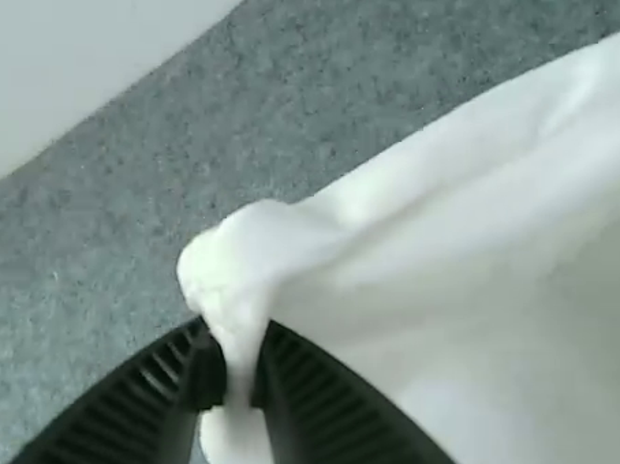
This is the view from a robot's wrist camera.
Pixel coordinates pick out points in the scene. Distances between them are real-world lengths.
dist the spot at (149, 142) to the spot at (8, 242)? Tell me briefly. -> Approximately 118mm.
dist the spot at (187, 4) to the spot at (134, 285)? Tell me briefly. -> Approximately 158mm.
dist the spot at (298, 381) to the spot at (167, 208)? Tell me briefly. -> Approximately 223mm.
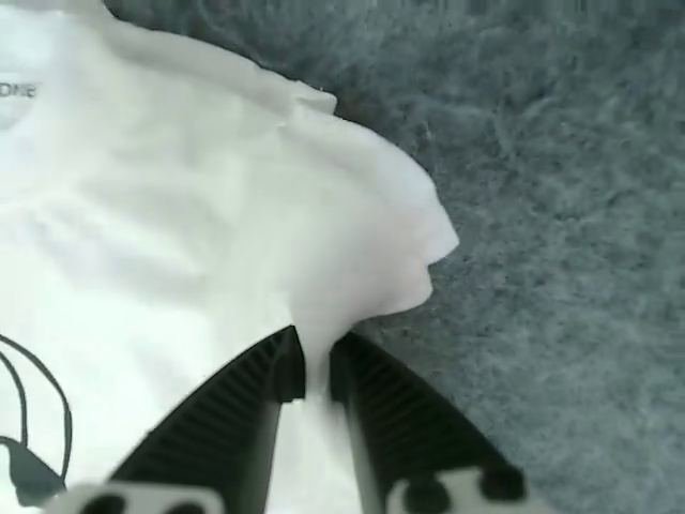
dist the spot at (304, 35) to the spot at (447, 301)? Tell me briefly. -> Approximately 88mm.
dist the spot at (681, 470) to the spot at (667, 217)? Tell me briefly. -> Approximately 101mm.
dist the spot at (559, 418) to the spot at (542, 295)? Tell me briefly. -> Approximately 49mm.
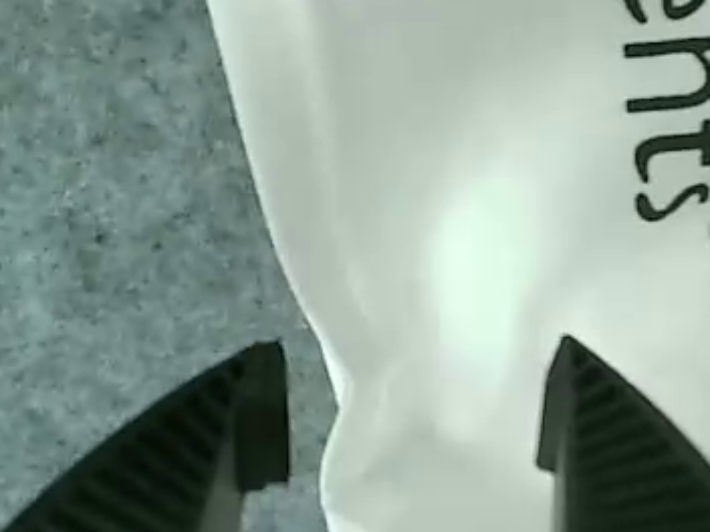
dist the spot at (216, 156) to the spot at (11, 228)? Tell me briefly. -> Approximately 46mm.
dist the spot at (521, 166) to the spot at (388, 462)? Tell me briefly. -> Approximately 66mm.
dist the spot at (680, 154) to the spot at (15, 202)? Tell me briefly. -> Approximately 131mm.
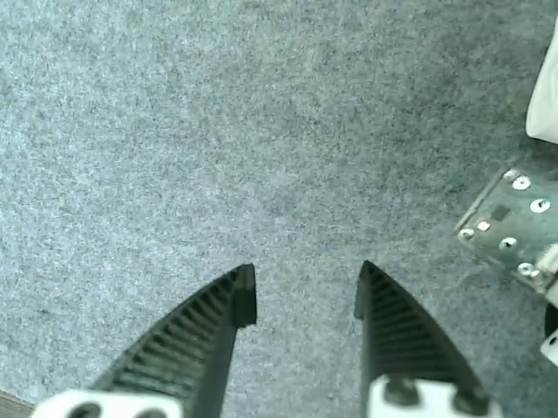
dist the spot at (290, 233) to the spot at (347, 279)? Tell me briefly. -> Approximately 42mm.
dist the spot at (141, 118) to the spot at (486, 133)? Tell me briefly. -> Approximately 185mm.
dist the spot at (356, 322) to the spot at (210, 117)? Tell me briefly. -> Approximately 143mm.
